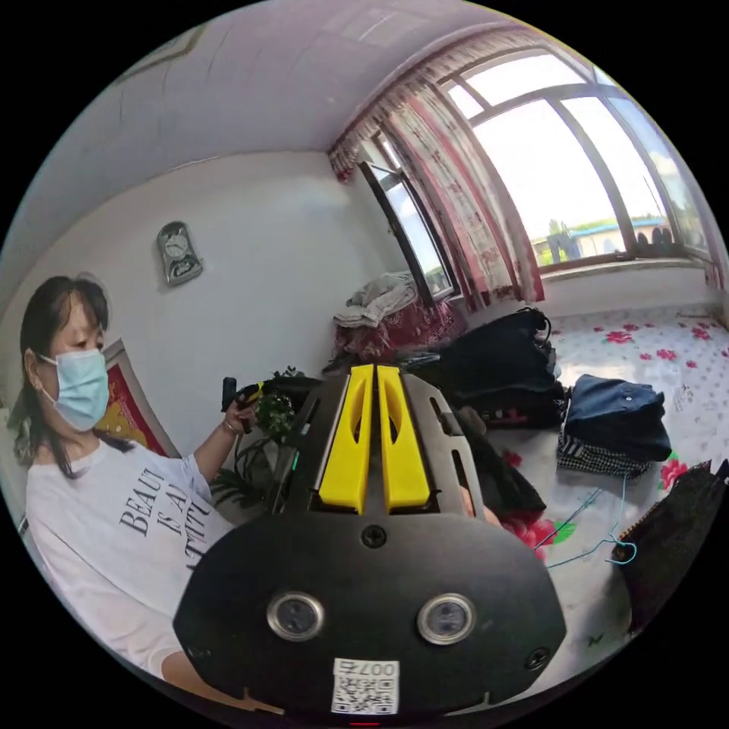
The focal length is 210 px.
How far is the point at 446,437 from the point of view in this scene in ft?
0.244

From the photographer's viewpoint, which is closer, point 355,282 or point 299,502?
point 299,502

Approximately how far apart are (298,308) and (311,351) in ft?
1.107

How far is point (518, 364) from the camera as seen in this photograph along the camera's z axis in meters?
0.512

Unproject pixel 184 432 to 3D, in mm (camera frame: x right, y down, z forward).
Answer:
(-1218, 387, 1089)

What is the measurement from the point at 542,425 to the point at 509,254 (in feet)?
3.935

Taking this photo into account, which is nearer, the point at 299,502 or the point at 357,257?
the point at 299,502

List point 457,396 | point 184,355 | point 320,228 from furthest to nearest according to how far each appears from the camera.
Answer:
1. point 320,228
2. point 184,355
3. point 457,396

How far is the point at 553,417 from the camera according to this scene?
532 mm

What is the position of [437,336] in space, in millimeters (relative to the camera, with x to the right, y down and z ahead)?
(530, -283, 1557)

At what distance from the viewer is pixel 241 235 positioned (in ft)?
3.986

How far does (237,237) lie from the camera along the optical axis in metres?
1.203

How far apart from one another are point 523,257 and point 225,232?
207.8cm

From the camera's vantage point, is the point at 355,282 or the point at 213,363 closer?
the point at 213,363

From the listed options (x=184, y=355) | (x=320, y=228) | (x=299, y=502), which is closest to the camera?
(x=299, y=502)

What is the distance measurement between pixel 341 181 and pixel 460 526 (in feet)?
8.151

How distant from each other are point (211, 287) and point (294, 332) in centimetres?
68.1

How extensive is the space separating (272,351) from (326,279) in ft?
2.329

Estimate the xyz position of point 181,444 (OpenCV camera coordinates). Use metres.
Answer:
(-1.250, 0.473, 1.072)

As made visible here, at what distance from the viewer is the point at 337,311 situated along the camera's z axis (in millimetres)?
1655

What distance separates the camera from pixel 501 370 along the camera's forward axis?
0.550 metres

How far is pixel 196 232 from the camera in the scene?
1.031m

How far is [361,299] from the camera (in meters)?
1.610
